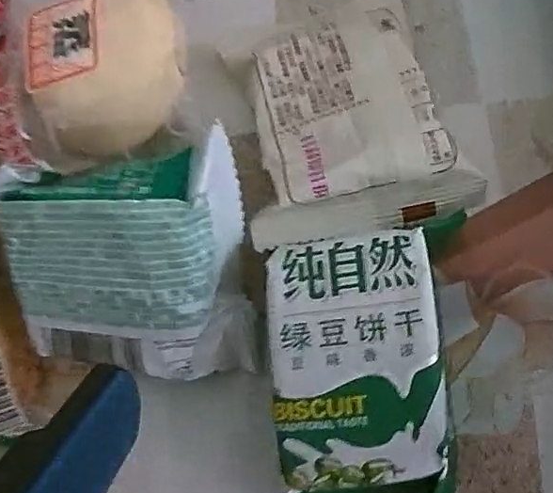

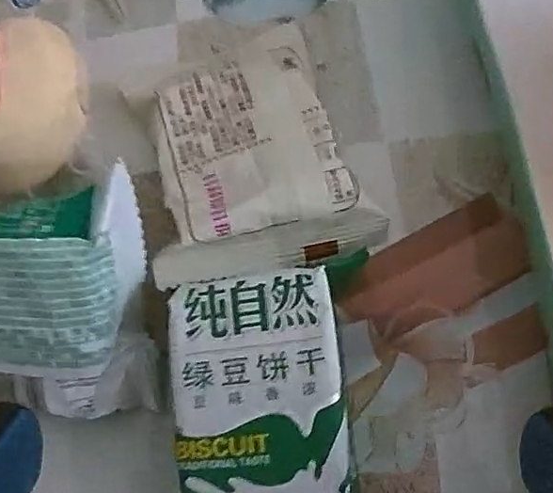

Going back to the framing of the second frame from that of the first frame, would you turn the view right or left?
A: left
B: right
B
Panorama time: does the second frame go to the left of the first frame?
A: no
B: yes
A
